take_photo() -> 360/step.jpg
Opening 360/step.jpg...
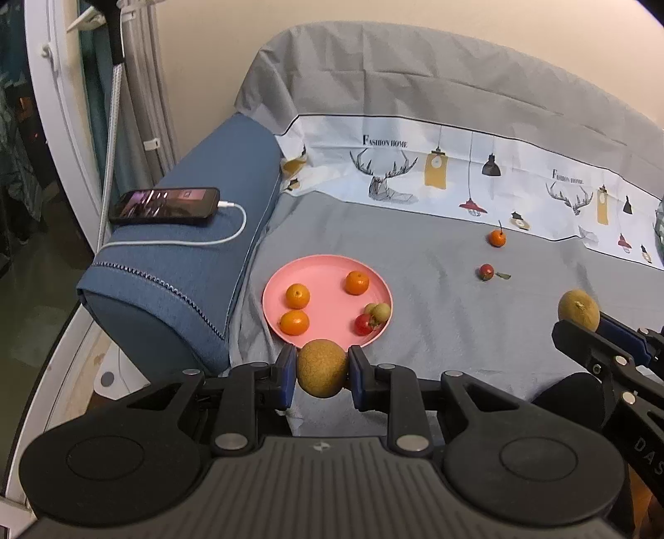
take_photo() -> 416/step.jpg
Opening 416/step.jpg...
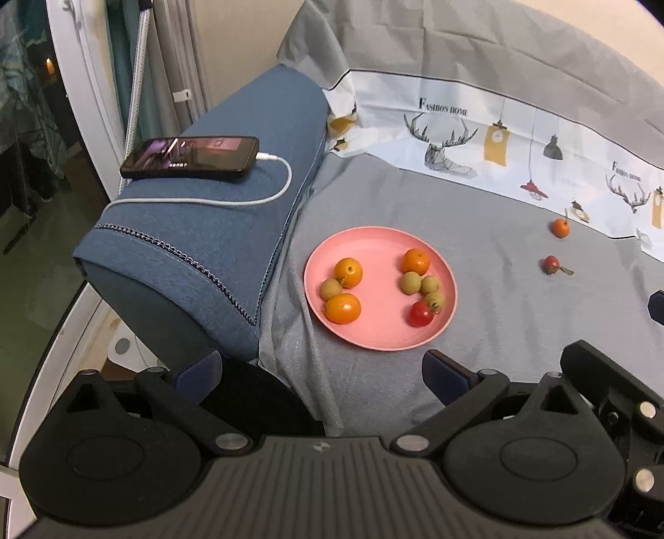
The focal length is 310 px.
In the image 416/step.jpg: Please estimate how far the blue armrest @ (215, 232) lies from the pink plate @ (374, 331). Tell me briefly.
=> Looks like 21.5 centimeters.
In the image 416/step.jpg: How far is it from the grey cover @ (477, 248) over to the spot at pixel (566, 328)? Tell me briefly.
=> I get 20.3 centimeters.
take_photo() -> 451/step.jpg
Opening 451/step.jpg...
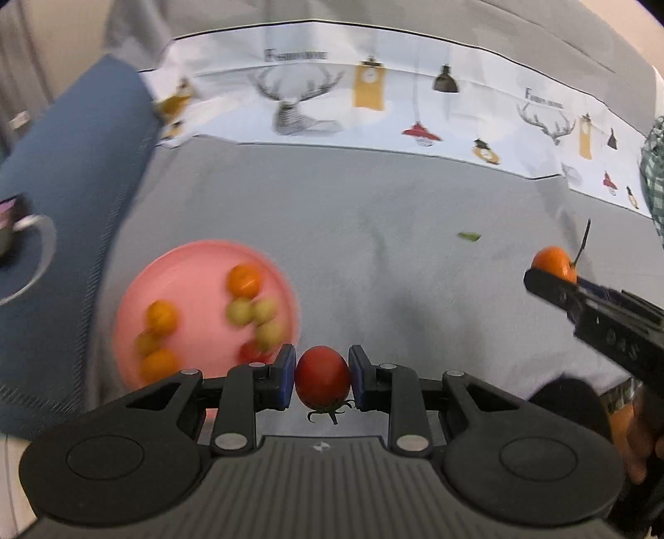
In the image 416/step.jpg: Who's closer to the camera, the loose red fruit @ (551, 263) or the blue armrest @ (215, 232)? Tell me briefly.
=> The blue armrest is closer.
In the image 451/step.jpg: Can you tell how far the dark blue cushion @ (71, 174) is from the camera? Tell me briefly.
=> About 25.6 centimeters.
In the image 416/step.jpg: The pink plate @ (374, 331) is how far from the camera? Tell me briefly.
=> Somewhere near 36.8 centimeters.
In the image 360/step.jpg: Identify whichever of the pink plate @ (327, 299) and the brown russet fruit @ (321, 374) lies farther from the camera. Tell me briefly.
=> Farther: the pink plate
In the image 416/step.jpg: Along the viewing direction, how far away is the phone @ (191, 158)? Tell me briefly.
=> It's about 30.8 centimeters away.
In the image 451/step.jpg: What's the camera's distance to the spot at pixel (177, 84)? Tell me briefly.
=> 42.9 centimeters from the camera.
